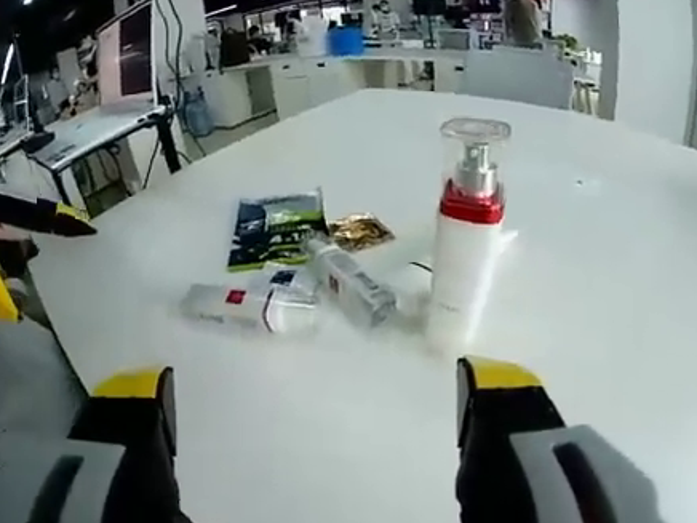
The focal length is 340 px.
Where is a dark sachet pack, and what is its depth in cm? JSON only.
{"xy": [274, 227], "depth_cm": 40.8}
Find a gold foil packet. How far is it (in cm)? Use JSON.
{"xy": [363, 227], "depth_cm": 38.7}
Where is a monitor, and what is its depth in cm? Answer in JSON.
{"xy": [128, 53], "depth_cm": 59.1}
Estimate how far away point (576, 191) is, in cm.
39.6
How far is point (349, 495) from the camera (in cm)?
14.7
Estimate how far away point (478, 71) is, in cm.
106.3
